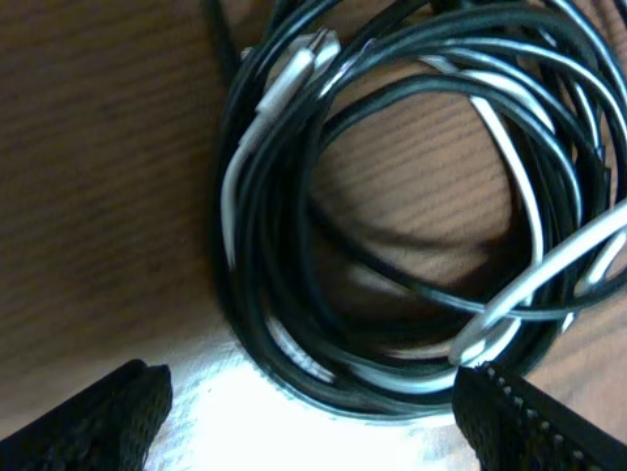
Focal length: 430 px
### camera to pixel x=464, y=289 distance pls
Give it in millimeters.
Around 140 millimeters.

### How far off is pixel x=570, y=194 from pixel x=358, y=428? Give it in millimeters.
Around 97 millimeters.

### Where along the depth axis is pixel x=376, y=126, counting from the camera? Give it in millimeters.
Around 125 millimeters.

